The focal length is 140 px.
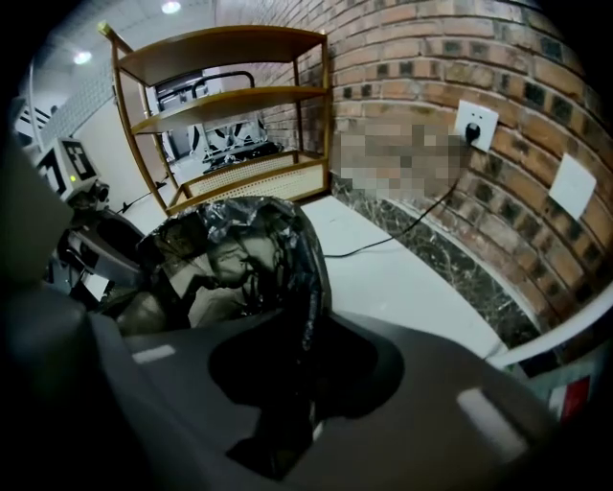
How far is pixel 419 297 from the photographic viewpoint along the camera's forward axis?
12.24 inches

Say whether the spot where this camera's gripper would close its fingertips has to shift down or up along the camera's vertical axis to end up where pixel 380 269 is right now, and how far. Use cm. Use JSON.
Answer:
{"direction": "down", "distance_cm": 3.8}

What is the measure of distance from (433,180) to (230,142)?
1.491 m

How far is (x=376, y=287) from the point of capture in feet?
1.145

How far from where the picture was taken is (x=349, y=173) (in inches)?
21.81

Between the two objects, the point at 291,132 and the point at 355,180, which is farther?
the point at 291,132

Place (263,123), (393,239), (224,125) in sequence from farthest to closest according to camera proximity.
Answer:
(263,123)
(224,125)
(393,239)

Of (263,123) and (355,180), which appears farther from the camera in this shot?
(263,123)

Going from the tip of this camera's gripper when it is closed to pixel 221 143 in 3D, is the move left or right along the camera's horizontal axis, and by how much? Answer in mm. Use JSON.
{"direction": "left", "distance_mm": 768}

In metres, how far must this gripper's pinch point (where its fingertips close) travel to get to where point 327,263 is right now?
0.313

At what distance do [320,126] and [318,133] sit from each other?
4.1 centimetres

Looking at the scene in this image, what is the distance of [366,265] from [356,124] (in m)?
0.476

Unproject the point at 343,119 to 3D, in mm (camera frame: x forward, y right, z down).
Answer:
(448, 132, -448)

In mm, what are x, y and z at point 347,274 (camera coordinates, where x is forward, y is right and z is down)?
(383, 107, 100)

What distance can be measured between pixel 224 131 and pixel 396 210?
4.787 ft

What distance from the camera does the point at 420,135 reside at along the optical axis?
0.872ft

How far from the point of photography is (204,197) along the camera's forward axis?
0.396 meters

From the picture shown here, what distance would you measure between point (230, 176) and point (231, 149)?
0.772 metres

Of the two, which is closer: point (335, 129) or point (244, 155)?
point (335, 129)

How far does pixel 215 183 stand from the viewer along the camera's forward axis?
612mm

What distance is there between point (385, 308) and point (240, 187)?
558mm

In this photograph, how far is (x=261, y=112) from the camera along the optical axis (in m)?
1.068

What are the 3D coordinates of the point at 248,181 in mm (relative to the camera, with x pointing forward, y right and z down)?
(453, -203, -192)

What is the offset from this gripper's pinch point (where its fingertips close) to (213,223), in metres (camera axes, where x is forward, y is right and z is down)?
(0.047, -0.106, -0.070)

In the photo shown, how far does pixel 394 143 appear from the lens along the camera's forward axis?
0.340 m

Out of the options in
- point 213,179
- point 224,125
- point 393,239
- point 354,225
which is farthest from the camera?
point 224,125

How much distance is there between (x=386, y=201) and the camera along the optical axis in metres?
0.440
